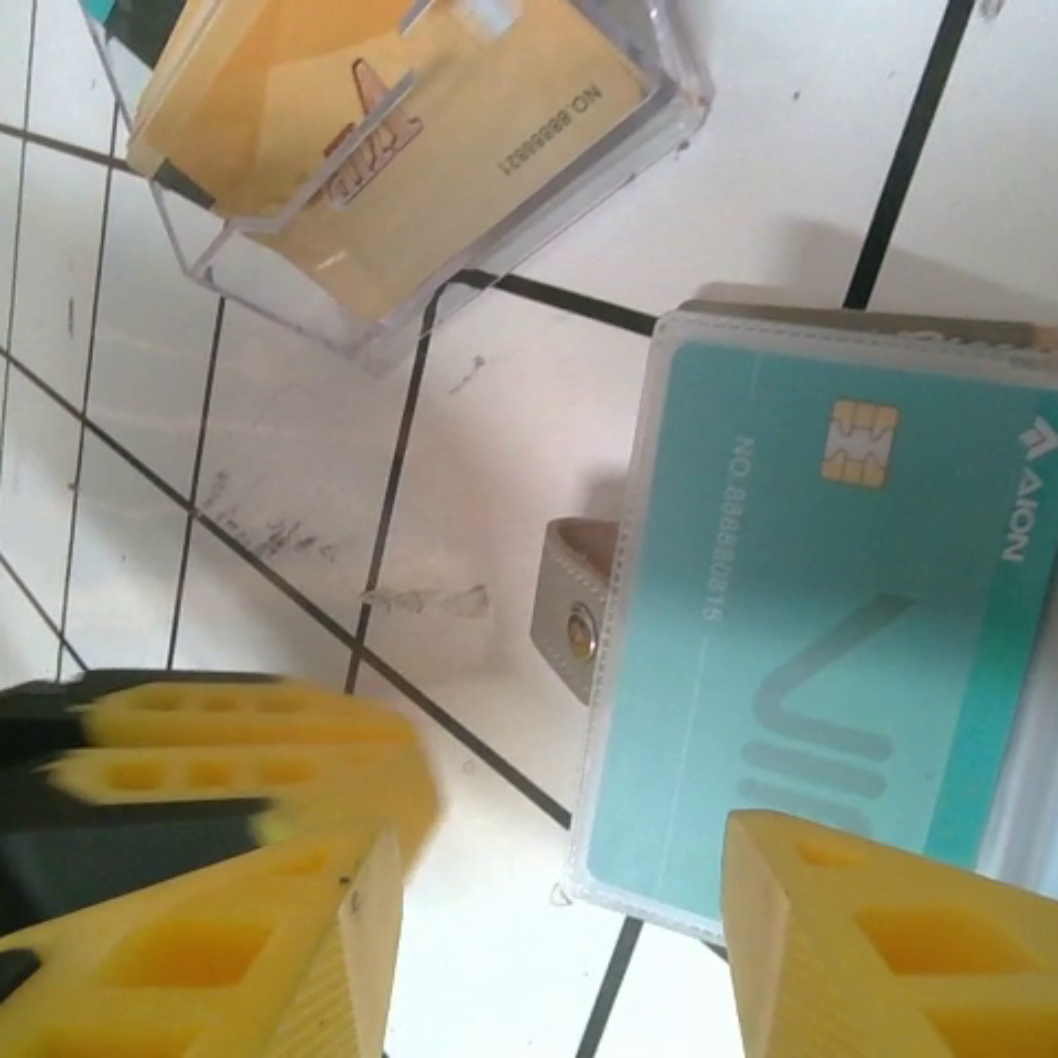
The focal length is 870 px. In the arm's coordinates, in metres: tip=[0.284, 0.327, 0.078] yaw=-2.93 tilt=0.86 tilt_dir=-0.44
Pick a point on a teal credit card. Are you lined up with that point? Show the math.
Teal credit card: pixel (843, 563)
Going straight down, the gripper lands at: (781, 771)
Gap right in the picture ~ 0.011 m
Gap up in the picture ~ 0.031 m
Picture right, in the arm's axes = (cos(yaw), sin(yaw)) = (cos(-2.93), sin(-2.93)) = (-0.978, -0.210)
Picture up, in the arm's axes = (-sin(yaw), cos(yaw)) = (0.210, -0.978)
Move = gap right * picture right + gap up * picture up = 0.011 * (-0.978, -0.210) + 0.031 * (0.210, -0.978) = (-0.004, -0.033) m
New position = tip + move = (0.284, 0.327) + (-0.004, -0.033) = (0.280, 0.294) m
Distance to move = sqrt((-0.004)**2 + (-0.033)**2) = 0.033 m
Lined up (within 0.02 m)? 0.033 >= 0.02, so no
